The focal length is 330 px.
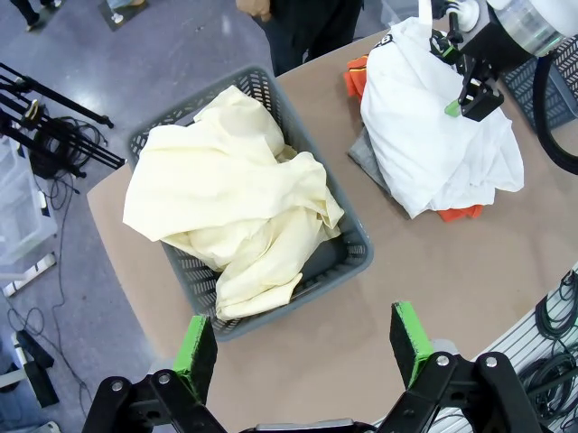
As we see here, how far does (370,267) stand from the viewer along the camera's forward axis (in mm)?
490

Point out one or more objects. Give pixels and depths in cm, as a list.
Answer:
- pale yellow garment [227,207]: 34.3 cm
- white garment [433,135]: 41.5 cm
- light grey garment [366,164]: 49.6 cm

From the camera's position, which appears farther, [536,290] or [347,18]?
[347,18]

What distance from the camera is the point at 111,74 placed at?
1.528 meters

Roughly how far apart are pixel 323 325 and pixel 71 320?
4.945 feet

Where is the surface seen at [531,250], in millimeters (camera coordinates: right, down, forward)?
(445, 60, 479)

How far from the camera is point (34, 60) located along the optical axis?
1.600m

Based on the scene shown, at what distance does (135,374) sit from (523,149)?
1686 millimetres

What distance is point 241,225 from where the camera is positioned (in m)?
0.355

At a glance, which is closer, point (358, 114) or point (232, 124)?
point (232, 124)

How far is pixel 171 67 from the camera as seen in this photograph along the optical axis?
150.5 cm

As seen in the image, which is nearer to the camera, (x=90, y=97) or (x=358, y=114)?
(x=358, y=114)

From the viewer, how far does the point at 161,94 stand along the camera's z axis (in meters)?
1.488

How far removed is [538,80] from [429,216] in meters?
0.282

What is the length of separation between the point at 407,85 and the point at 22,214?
197.4cm

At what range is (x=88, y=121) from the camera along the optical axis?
58.89 inches

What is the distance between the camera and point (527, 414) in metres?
0.059

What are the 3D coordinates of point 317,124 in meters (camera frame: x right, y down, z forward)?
(0.049, -0.152, 0.522)
